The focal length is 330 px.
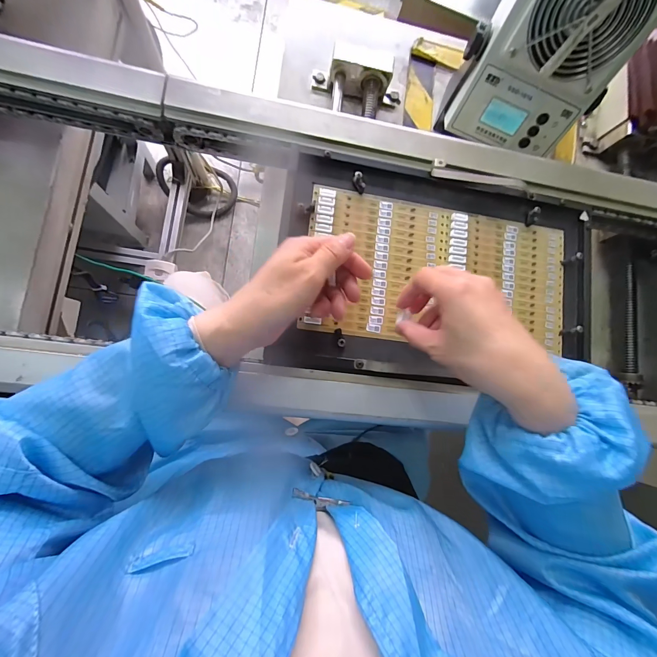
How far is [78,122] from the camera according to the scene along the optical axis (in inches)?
14.67

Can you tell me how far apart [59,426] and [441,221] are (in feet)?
1.308

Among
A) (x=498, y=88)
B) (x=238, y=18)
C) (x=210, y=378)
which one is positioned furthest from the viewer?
(x=238, y=18)

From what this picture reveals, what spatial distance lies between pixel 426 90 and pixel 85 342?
596 millimetres

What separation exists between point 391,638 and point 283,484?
148mm

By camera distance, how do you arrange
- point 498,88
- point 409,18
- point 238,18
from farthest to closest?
point 238,18, point 409,18, point 498,88

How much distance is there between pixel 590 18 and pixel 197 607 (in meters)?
0.613

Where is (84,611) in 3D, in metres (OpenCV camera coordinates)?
(-0.124, 0.144, 0.169)

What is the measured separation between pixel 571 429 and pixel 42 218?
596 millimetres

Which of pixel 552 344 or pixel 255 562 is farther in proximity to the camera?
pixel 552 344

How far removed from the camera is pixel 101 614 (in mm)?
174

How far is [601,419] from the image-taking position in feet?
0.707

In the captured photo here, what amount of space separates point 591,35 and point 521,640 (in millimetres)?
568

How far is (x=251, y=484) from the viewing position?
29.0 cm

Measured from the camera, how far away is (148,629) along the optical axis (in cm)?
16.8

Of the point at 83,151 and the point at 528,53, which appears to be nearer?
the point at 528,53

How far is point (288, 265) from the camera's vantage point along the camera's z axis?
250 mm

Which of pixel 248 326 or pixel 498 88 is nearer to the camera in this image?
pixel 248 326

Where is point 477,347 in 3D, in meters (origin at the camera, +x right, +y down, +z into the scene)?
(0.105, 0.013, 0.234)

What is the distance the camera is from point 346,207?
36.8cm

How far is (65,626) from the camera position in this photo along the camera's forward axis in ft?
0.518

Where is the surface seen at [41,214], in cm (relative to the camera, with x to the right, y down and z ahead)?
(-36.2, -14.3, 41.9)

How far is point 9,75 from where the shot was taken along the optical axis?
32.5cm
